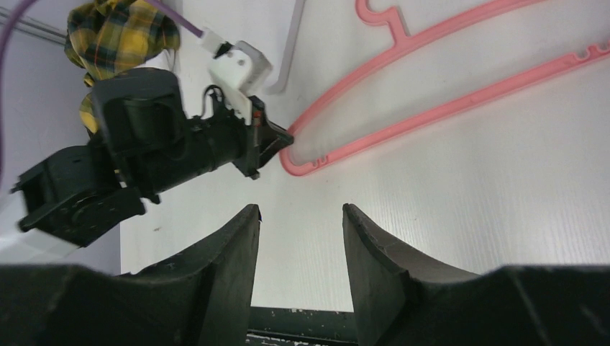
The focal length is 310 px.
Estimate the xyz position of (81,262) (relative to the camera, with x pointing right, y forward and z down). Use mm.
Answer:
(-560, 777, 223)

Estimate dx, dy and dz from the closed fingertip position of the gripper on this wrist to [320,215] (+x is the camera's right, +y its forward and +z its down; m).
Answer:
(0.025, 0.286, 0.040)

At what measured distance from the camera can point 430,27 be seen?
1.190ft

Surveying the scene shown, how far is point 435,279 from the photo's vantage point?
0.203 feet

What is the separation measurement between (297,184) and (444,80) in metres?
0.237

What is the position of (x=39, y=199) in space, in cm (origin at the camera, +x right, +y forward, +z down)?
(-23.1, 26.9, 2.2)

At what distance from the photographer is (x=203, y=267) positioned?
74 millimetres

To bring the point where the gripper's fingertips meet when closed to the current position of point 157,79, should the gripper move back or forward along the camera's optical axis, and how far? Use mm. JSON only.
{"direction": "forward", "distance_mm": 120}

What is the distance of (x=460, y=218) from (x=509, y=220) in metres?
0.045

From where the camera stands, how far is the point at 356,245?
10.7 centimetres

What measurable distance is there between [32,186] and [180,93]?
0.510ft

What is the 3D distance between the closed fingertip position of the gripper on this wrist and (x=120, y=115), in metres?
0.192

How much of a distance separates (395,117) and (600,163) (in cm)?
19.2

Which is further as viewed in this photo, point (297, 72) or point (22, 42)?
point (22, 42)

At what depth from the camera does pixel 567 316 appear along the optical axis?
0.031 meters

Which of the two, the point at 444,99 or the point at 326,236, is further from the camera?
the point at 326,236

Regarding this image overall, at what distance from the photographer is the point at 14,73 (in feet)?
2.424

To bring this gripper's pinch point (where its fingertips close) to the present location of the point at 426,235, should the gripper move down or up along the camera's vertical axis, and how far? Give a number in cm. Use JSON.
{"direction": "down", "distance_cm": 5.2}

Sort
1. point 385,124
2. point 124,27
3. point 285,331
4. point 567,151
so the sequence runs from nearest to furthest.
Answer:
point 567,151, point 385,124, point 285,331, point 124,27

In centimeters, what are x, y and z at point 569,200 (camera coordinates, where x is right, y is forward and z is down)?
(24.1, 27.9, 2.3)

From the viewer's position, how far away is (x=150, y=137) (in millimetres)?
274

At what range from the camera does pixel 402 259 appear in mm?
82

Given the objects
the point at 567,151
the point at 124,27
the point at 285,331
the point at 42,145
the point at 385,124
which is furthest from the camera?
the point at 42,145

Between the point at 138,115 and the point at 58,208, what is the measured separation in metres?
0.100

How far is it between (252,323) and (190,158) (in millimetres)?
313

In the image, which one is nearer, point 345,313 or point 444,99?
point 444,99

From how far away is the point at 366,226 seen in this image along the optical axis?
0.362 ft
